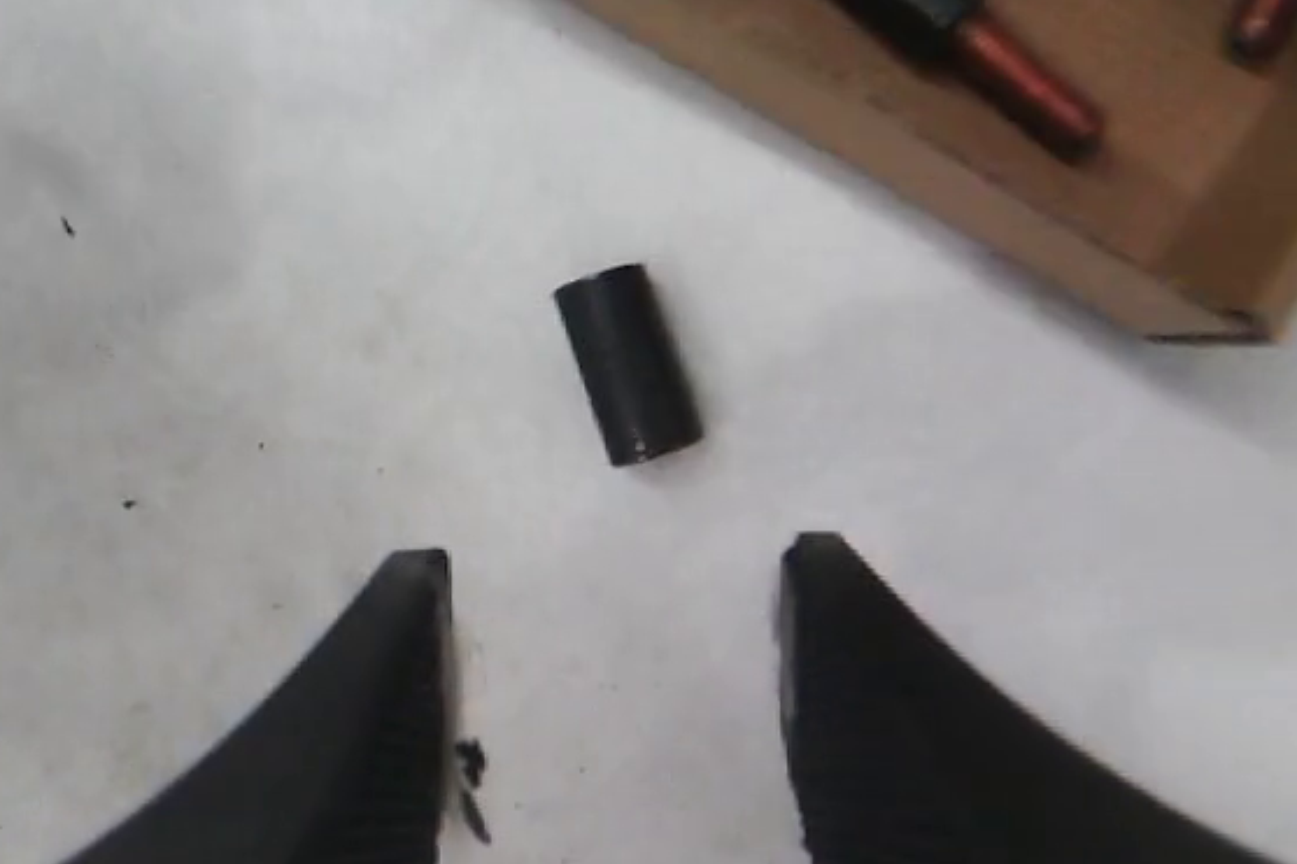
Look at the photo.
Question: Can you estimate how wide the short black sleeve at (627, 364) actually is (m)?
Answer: approx. 0.017 metres

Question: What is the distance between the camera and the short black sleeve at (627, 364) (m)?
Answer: approx. 0.199 metres

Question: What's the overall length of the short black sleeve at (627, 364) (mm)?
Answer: approx. 33 millimetres

